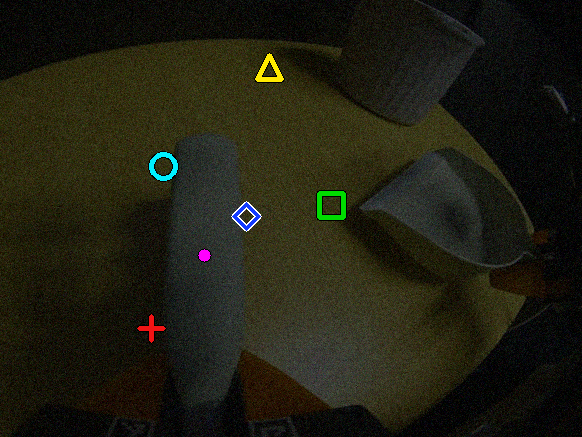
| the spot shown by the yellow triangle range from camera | 39.1cm. |
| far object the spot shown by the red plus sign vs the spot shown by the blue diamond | The spot shown by the blue diamond. |
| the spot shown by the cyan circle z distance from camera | 23.1cm. |
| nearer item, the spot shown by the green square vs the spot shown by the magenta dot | The spot shown by the magenta dot. |
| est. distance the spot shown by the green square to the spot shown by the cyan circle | 16.6cm. |
